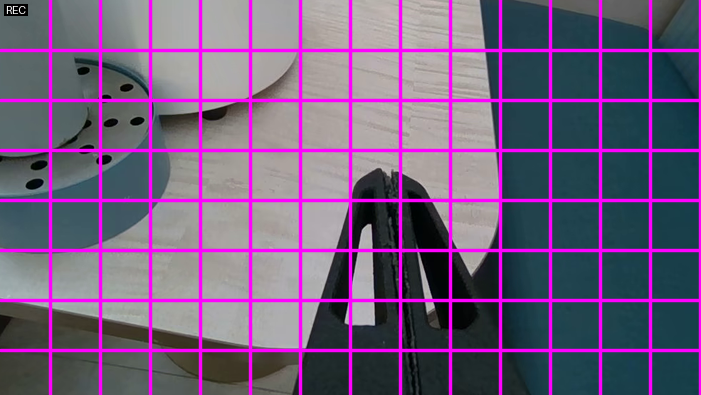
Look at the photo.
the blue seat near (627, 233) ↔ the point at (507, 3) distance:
69.1 centimetres
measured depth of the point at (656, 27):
119.3 centimetres
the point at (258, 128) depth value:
33.2 centimetres
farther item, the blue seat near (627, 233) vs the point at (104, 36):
the blue seat near (627, 233)
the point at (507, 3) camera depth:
111.6 centimetres
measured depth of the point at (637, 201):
70.9 centimetres
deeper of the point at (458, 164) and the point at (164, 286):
the point at (458, 164)
